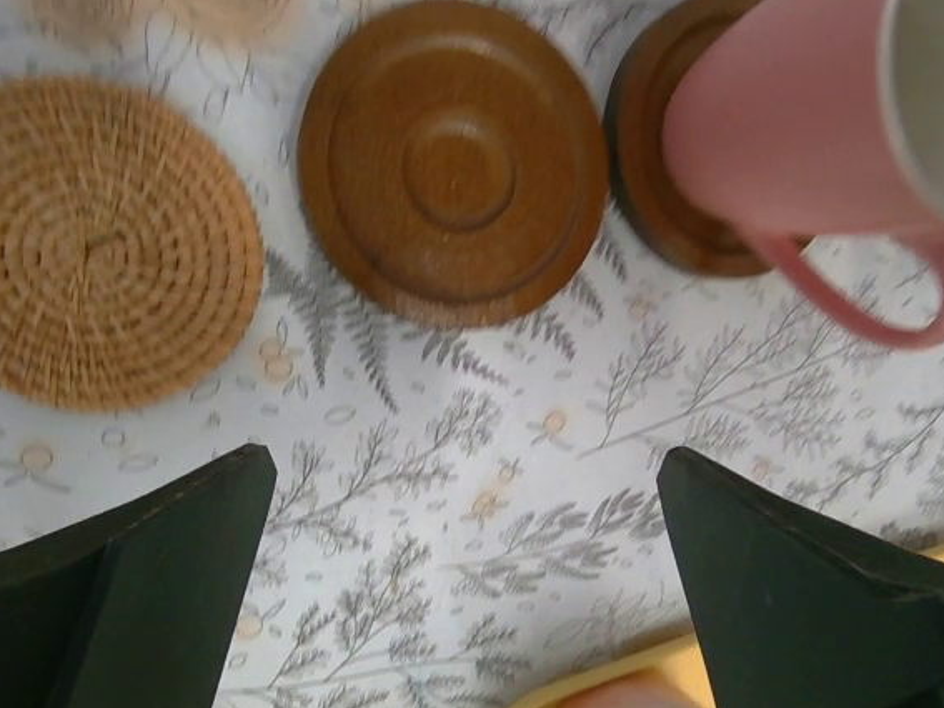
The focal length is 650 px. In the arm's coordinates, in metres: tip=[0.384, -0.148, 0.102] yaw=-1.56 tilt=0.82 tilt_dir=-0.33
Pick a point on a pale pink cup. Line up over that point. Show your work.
Pale pink cup: pixel (844, 110)
Spot straight below the gripper: (384, 401)
Gap right in the image ≈ 0.090 m
Gap up in the image ≈ 0.082 m
Image right, in the arm's axes = (cos(yaw), sin(yaw)) = (cos(-1.56), sin(-1.56)) = (0.011, -1.000)
Image up, in the arm's axes = (-sin(yaw), cos(yaw)) = (1.000, 0.011)
Move = gap right * image right + gap up * image up = 0.090 * (0.011, -1.000) + 0.082 * (1.000, 0.011) = (0.083, -0.089) m
New position = tip + move = (0.384, -0.148) + (0.083, -0.089) = (0.467, -0.237) m
Distance to move = sqrt(0.083^2 + (-0.089)^2) = 0.122 m
Lined up to begin with (within 0.02 m)? 0.122 >= 0.02, so no
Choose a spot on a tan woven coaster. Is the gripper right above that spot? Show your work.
Tan woven coaster: pixel (104, 244)
Spot straight below the gripper: (384, 401)
Gap right in the image ≈ -0.085 m
Gap up in the image ≈ 0.053 m
Image right, in the arm's axes = (cos(yaw), sin(yaw)) = (cos(-1.56), sin(-1.56)) = (0.011, -1.000)
Image up, in the arm's axes = (-sin(yaw), cos(yaw)) = (1.000, 0.011)
Move = gap right * image right + gap up * image up = -0.085 * (0.011, -1.000) + 0.053 * (1.000, 0.011) = (0.052, 0.086) m
New position = tip + move = (0.384, -0.148) + (0.052, 0.086) = (0.436, -0.062) m
Distance to move = sqrt(0.052^2 + 0.086^2) = 0.100 m
Lined up (within 0.02 m)? 0.100 >= 0.02, so no
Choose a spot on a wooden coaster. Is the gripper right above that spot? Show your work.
Wooden coaster: pixel (455, 164)
Spot straight below the gripper: (384, 401)
Gap right in the image ≈ 0.023 m
Gap up in the image ≈ 0.083 m
Image right, in the arm's axes = (cos(yaw), sin(yaw)) = (cos(-1.56), sin(-1.56)) = (0.011, -1.000)
Image up, in the arm's axes = (-sin(yaw), cos(yaw)) = (1.000, 0.011)
Move = gap right * image right + gap up * image up = 0.023 * (0.011, -1.000) + 0.083 * (1.000, 0.011) = (0.083, -0.022) m
New position = tip + move = (0.384, -0.148) + (0.083, -0.022) = (0.467, -0.170) m
Distance to move = sqrt(0.083^2 + (-0.022)^2) = 0.086 m
Lined up (within 0.02 m)? 0.086 >= 0.02, so no
